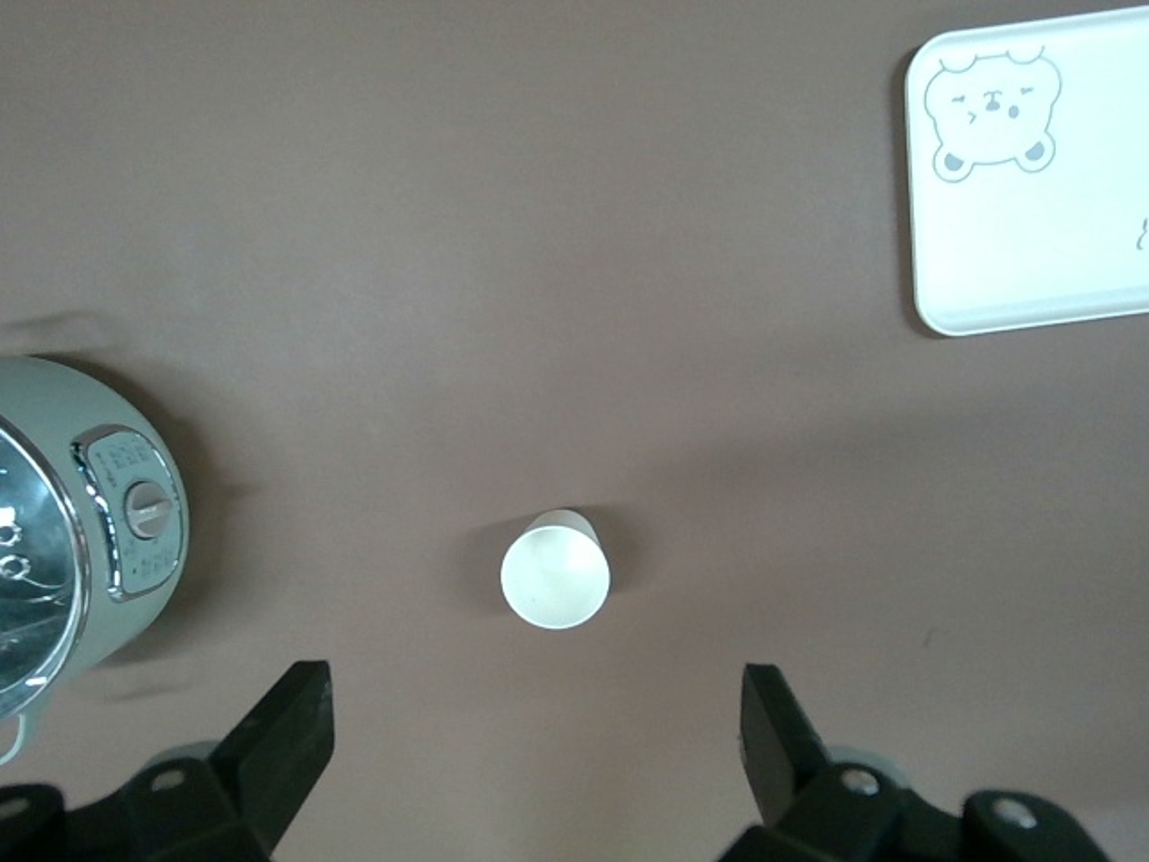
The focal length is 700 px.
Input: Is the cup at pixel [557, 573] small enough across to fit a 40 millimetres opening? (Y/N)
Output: N
